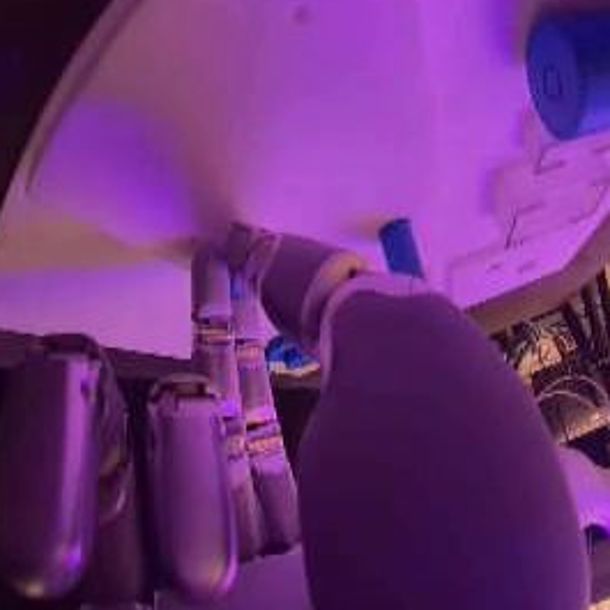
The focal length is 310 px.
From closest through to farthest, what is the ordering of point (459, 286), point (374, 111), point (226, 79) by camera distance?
point (226, 79) → point (374, 111) → point (459, 286)

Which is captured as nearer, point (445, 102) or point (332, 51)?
point (332, 51)

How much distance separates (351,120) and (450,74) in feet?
0.119

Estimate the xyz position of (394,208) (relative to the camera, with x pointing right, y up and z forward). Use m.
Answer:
(0.043, 0.039, 0.147)

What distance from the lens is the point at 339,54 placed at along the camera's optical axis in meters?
0.078

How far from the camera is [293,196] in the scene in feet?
0.405

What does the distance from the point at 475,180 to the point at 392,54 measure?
86 millimetres

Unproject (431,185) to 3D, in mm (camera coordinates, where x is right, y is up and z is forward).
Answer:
(60, 47, 139)

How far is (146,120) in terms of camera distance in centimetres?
7.6

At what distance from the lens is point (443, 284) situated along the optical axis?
249 millimetres

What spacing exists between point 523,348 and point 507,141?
4.638 feet

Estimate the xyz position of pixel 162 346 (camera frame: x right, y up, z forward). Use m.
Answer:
(-0.108, -0.023, 0.219)

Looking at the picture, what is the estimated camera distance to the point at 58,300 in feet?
0.403

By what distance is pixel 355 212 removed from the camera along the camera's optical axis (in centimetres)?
14.3

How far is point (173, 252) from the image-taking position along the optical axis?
12.7 centimetres

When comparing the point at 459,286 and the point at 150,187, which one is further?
the point at 459,286

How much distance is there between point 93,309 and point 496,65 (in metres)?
0.197

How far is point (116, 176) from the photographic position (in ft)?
0.282

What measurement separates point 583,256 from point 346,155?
0.392 m

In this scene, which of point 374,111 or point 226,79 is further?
point 374,111

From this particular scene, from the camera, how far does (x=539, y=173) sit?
12.3 centimetres

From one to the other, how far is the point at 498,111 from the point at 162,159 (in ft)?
0.408

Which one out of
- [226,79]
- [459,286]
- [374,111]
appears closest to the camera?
[226,79]
